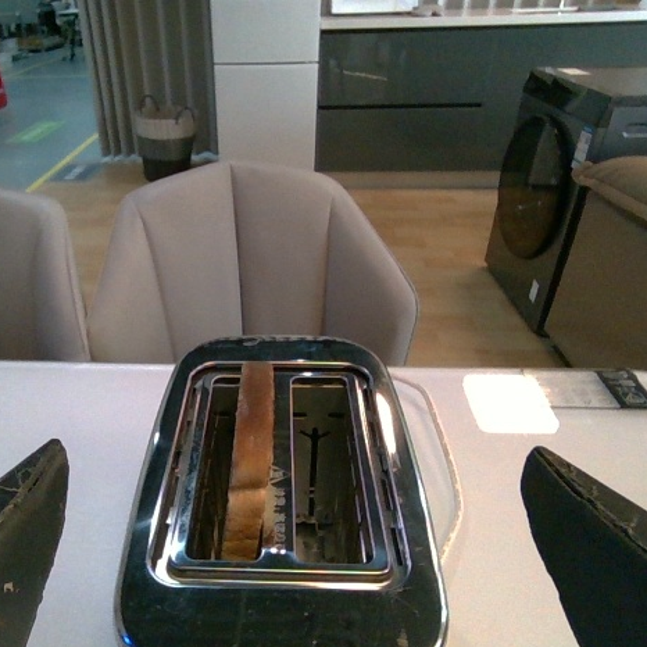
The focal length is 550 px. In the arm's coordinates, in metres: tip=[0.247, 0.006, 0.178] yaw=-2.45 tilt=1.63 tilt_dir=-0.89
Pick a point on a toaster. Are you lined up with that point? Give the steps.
Toaster: at (283, 486)
Where the gripper would land if lowered straight down: below the picture
Gap right in the picture ≈ 0.008 m
Gap up in the picture ≈ 0.153 m
Picture right, in the arm's axes = (cos(yaw), sin(yaw)) = (cos(-2.45), sin(-2.45)) = (-0.770, -0.638)
Picture up, in the arm's axes = (-sin(yaw), cos(yaw)) = (0.638, -0.770)
Move = gap right * picture right + gap up * picture up = 0.008 * (-0.770, -0.638) + 0.153 * (0.638, -0.770) = (0.091, -0.123) m
Target = tip + move = (0.247, 0.006) + (0.091, -0.123) = (0.338, -0.117) m
Distance to move = sqrt(0.091^2 + (-0.123)^2) = 0.153 m
Lined up (within 0.02 m)? 0.153 >= 0.02, so no
